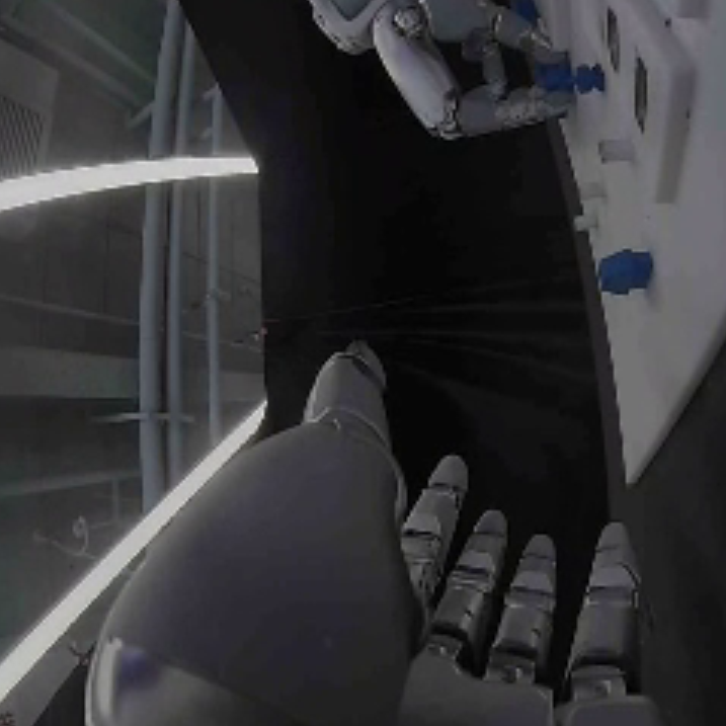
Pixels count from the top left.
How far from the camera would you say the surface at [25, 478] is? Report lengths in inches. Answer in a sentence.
From the viewpoint of this photo, the surface at [25, 478] is 62.5 in away.

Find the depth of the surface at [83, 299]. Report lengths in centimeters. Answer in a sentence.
Seen from the camera, the surface at [83, 299] lies at a depth of 195.0 cm.

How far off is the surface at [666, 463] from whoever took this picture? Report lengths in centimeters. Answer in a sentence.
The camera sees the surface at [666, 463] at a depth of 14.9 cm.

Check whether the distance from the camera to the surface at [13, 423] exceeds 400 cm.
Nope

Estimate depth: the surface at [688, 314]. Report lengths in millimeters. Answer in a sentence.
The z-distance from the camera to the surface at [688, 314] is 108 mm.

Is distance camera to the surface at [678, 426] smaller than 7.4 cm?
Nope

